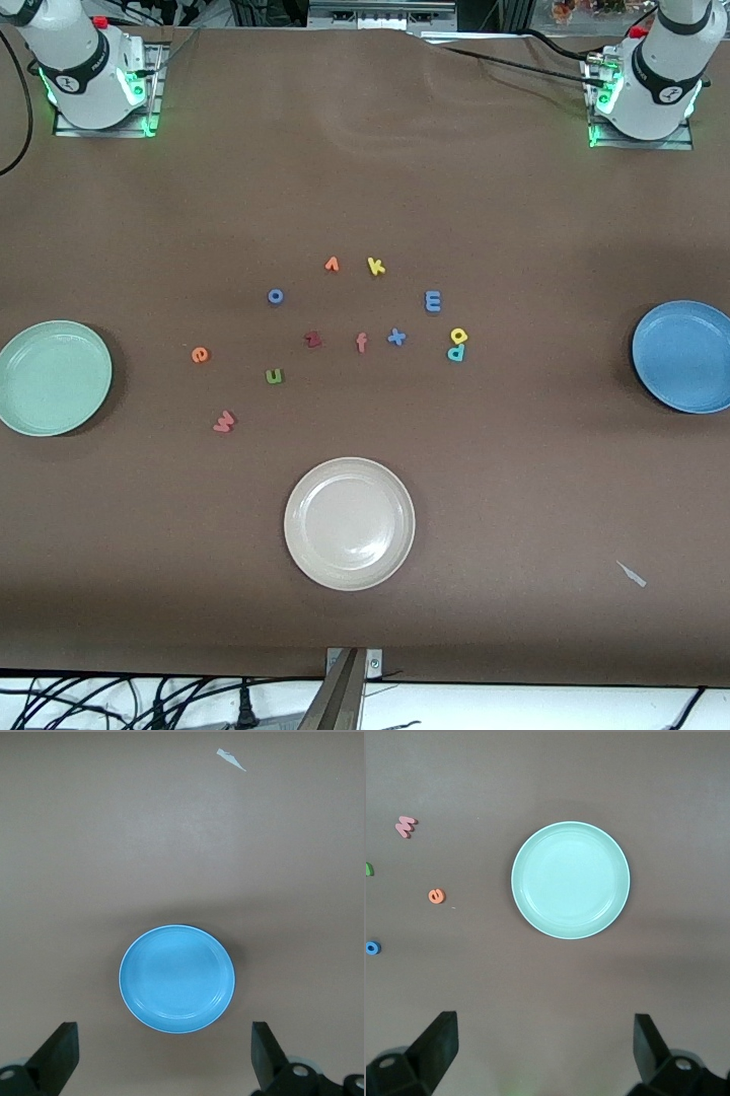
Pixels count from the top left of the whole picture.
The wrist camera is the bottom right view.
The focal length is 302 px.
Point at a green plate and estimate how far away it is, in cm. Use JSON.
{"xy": [571, 880], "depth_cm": 52.3}
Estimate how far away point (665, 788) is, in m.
0.494
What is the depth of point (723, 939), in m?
0.551
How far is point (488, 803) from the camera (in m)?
0.498
